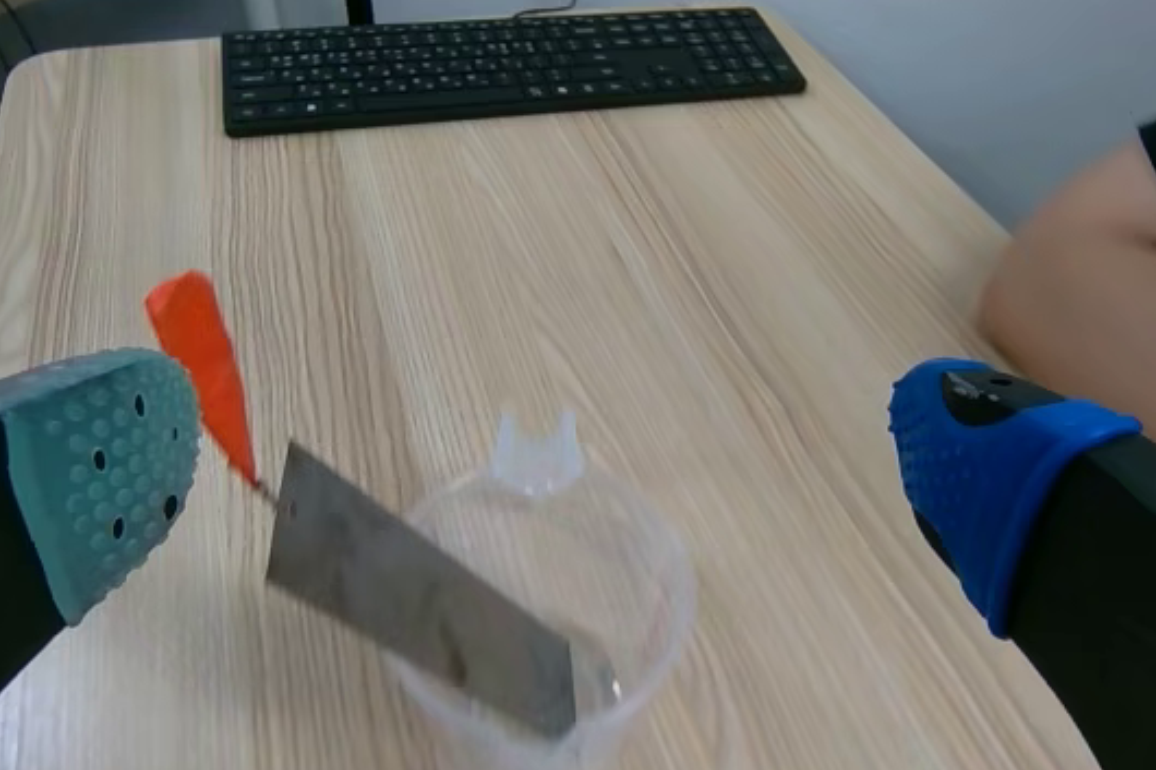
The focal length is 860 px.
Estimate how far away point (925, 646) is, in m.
0.348
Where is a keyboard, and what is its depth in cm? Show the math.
Location: (513, 66)
Endpoints: (222, 86), (781, 45)
Span in pixels = √((781 − 222)² + (86 − 45)²) = 561 px
Actual span ≈ 41.5 cm
Depth = focal length × actual span / span in pixels = 860 × 41.5 / 561 = 63.6 cm
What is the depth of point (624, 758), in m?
0.306
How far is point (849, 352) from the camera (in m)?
0.465
